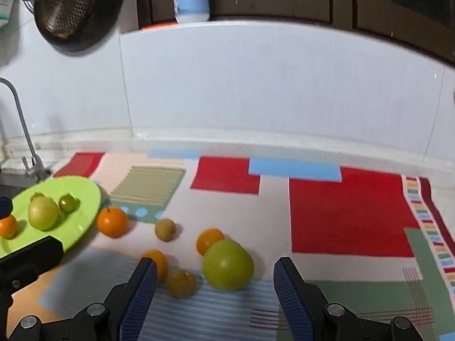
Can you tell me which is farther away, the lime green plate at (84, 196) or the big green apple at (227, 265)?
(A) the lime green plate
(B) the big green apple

A

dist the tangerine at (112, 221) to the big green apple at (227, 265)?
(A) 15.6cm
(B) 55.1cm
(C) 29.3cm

A

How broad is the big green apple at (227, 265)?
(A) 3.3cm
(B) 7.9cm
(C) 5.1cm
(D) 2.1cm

C

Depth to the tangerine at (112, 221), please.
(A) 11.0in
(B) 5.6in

A

